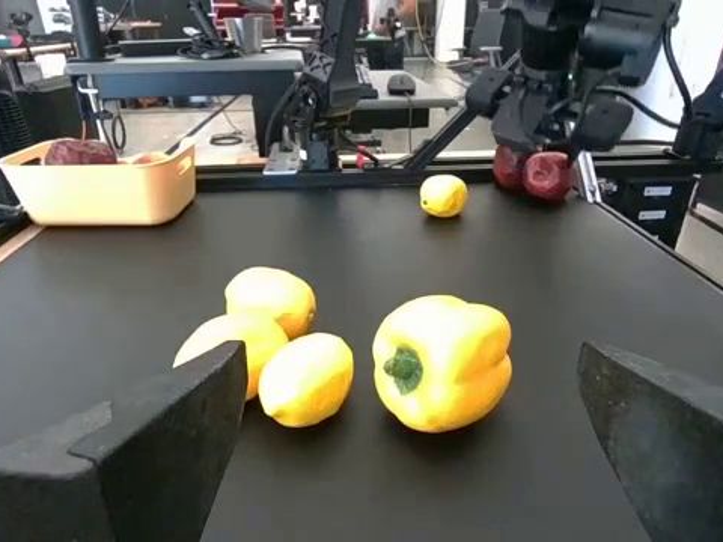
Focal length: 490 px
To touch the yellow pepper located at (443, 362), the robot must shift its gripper 3.0 centimeters right, 8.4 centimeters down and 14.5 centimeters forward.
